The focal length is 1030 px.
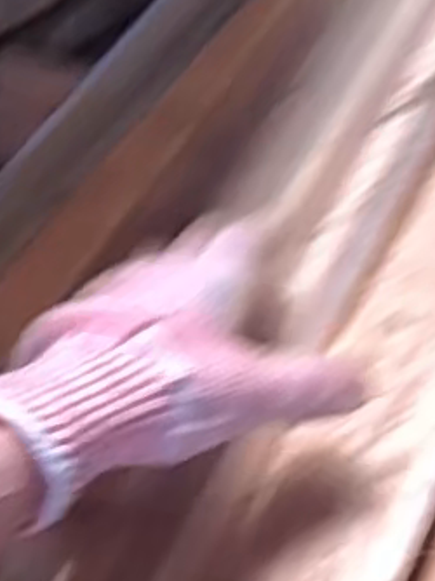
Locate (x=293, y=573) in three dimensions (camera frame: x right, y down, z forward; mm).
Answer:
(29, 109, 390)

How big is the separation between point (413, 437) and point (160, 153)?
0.713ft

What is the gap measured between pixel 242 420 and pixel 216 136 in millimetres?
270

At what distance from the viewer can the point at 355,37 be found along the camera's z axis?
2.065 ft

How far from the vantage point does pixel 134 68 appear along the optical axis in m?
0.64

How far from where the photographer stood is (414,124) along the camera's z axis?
1.834 ft

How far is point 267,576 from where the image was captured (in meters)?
0.39

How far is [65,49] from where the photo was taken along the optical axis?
26.61 inches

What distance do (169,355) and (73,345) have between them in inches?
1.43

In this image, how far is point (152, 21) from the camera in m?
0.65

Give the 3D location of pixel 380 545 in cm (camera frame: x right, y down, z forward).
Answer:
(6.5, 10.2, 40.5)

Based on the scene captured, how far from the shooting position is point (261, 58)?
0.64 meters

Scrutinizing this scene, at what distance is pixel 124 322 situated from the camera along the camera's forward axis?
0.37 m

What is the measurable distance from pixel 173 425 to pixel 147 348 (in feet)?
0.09

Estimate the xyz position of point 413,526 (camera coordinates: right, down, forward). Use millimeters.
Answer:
(79, 96, 412)

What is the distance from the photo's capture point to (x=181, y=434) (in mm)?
357
